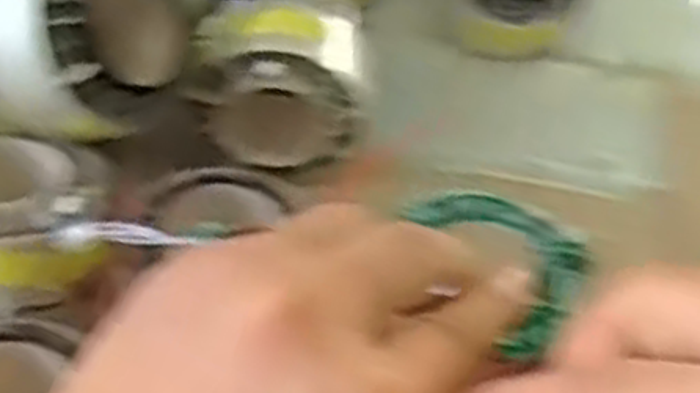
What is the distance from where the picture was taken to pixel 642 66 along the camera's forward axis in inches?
19.74

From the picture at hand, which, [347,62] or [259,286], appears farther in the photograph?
[347,62]

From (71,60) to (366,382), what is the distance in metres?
0.159

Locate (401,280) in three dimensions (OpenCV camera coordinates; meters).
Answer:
(0.013, 0.022, 0.298)

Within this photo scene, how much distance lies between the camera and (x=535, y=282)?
0.349m

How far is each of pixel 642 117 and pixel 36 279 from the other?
0.848 ft

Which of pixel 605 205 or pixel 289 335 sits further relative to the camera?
pixel 605 205

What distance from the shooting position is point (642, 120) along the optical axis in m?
0.477

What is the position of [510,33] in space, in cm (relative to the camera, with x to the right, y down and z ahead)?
(6.7, -6.8, 48.6)

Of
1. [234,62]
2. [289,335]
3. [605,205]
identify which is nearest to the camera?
[289,335]

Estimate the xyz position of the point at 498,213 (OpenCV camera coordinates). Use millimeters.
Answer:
(47, 5, 370)

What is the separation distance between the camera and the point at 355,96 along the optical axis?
411 millimetres

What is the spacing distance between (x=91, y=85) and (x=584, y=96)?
217 mm

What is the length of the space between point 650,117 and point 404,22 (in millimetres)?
109

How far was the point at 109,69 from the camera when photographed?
0.366 m

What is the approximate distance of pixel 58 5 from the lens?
0.361 metres

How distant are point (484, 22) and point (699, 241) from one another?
0.416 feet

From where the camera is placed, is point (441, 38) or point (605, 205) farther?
point (441, 38)

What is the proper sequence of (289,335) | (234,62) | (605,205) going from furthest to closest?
(605,205)
(234,62)
(289,335)

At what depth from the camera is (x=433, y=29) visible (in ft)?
1.588

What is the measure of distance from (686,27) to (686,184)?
105 mm

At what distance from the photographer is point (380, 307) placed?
0.939 feet

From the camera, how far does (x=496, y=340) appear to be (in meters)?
0.323
